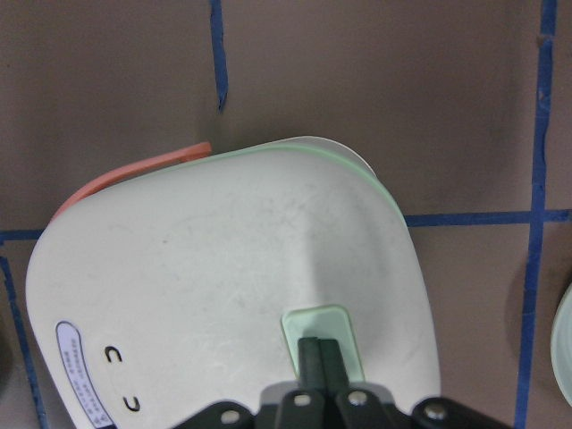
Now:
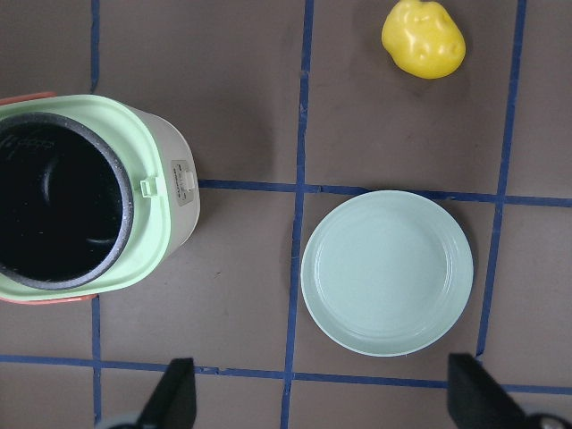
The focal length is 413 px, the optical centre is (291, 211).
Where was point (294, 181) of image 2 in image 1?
[528, 207]
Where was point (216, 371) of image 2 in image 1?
out of view
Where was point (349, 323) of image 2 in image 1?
out of view
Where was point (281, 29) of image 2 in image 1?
out of view
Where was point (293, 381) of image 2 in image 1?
out of view
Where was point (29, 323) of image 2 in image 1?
hidden
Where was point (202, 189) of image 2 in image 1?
hidden
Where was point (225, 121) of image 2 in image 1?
[419, 130]
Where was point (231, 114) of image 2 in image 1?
[428, 118]
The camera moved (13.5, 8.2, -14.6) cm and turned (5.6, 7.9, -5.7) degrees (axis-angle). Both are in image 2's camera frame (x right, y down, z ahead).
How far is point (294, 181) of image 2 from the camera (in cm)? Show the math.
Match in image 1: (528, 207)
Lens distortion: small
With the camera's turn undone = (528, 207) rotated by (-5.6, -7.9, 5.7) degrees = (456, 266)
Disparity in x = 456 − 294 = 162 px
Pixels from centre = 456 − 291 = 165 px
Depth = (focal length × move right − pixels from centre × move ahead) ÷ disparity = (413 × 13.5 − 165 × (-14.6)) ÷ 162 = (5575.5 − (-2409)) ÷ 162 = 7984.5 ÷ 162 = 49.3 cm
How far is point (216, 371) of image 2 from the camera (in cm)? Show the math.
Match in image 1: out of view, so can't triangulate
Depth by eye ≈ 53.0 cm
